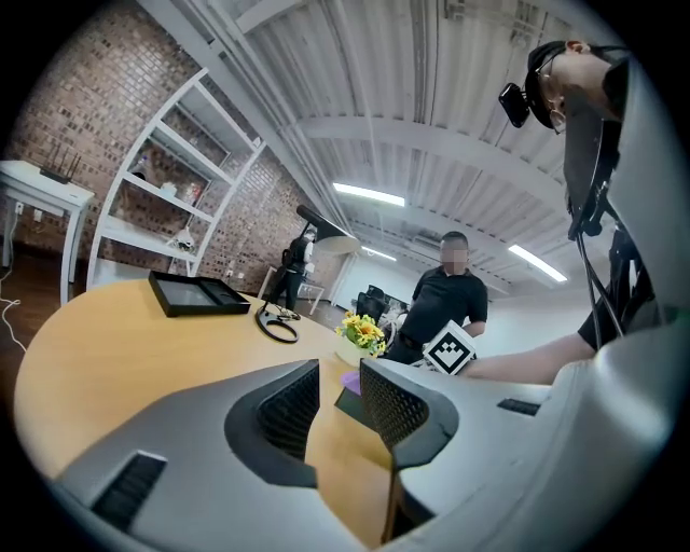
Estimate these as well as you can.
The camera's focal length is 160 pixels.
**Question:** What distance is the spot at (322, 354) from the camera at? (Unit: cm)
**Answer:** 55.7 cm.

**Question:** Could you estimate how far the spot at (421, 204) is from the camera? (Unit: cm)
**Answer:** 287.0 cm.

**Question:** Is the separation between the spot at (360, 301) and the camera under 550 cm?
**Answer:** Yes.

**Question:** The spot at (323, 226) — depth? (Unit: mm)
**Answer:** 536 mm.

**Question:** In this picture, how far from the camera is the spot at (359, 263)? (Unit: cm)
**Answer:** 539.8 cm.

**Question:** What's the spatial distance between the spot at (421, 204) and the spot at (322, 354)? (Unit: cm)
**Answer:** 324.6 cm.

